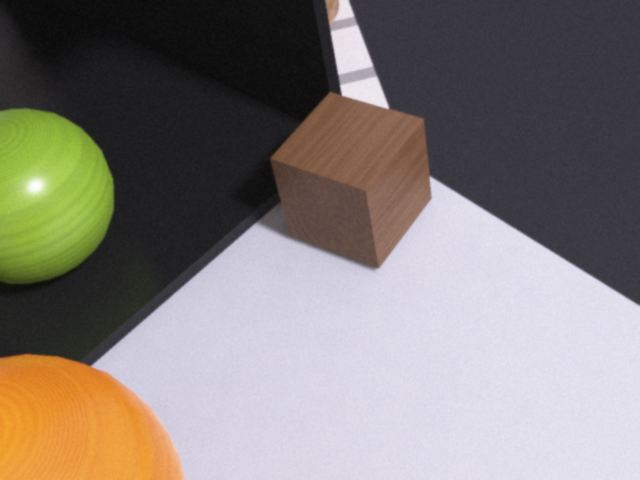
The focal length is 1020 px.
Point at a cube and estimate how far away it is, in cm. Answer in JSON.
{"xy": [353, 178], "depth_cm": 33.0}
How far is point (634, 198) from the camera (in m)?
1.250
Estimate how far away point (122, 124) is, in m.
0.421
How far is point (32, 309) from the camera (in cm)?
35.7
